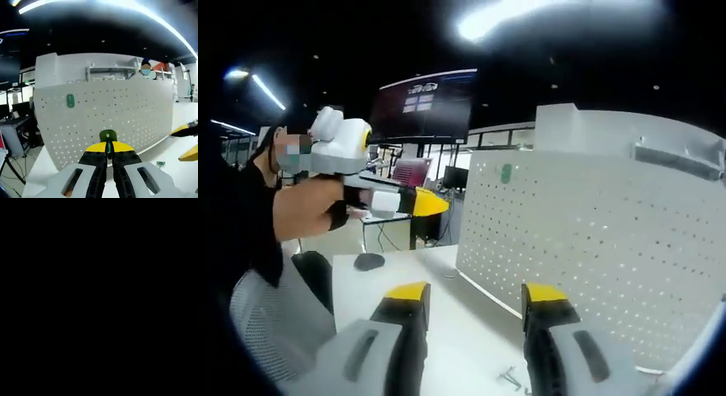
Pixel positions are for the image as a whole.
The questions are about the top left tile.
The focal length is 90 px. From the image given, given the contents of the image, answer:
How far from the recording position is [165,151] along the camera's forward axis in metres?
0.290

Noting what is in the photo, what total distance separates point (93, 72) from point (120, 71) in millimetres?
939

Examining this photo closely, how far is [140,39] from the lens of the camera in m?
2.098

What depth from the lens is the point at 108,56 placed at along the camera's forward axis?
2868 mm

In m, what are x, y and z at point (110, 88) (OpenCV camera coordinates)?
(0.042, -0.039, 0.311)

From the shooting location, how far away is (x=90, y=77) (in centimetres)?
265.1

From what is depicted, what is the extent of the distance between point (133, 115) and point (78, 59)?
2827mm

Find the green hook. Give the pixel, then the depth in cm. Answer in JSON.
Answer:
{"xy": [108, 136], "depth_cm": 11.0}

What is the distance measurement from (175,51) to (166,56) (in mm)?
564

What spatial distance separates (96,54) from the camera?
277.4 cm

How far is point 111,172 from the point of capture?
0.274m

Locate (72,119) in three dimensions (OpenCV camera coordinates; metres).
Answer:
(-0.089, 0.069, 0.281)

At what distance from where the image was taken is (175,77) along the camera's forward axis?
3406 millimetres

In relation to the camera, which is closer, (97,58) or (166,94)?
(166,94)

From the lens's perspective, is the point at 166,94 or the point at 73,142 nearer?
the point at 73,142

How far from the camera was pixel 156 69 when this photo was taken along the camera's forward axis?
11.004ft

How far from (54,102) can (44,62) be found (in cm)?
289.5

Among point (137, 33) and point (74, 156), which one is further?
point (137, 33)

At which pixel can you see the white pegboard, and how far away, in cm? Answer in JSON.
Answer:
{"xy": [110, 111], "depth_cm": 31.2}
